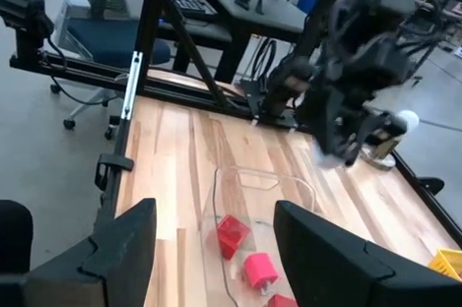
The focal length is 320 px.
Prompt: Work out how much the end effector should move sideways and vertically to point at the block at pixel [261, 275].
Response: Right by 0.092 m / down by 0.253 m.

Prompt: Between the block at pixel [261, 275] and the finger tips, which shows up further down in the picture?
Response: The block at pixel [261, 275].

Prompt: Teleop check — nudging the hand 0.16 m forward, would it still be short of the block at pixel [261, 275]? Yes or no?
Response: Yes.

